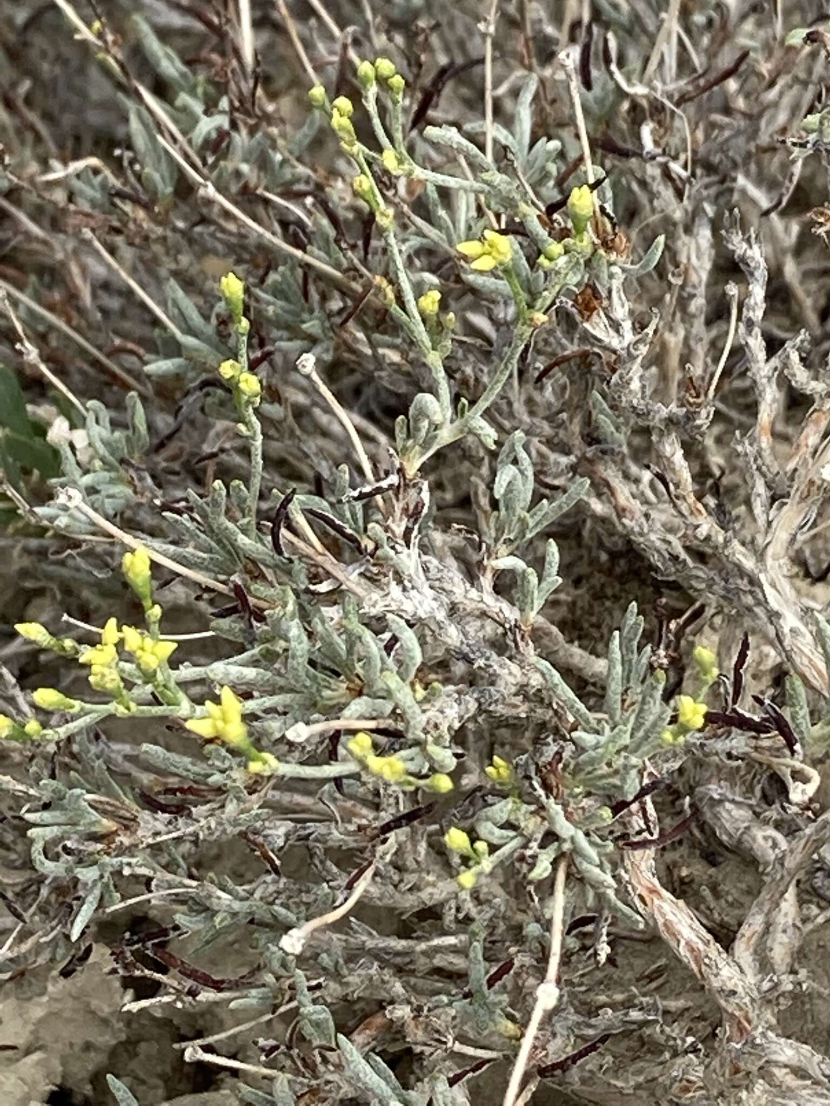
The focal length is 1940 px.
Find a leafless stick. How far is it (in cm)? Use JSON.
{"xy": [256, 226], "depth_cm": 19.5}
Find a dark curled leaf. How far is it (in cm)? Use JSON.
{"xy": [199, 972], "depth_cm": 17.6}
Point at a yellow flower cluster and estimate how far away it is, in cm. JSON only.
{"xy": [468, 854], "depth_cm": 15.6}
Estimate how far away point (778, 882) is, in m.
0.171
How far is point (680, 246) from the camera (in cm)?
20.3
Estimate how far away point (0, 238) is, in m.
0.245
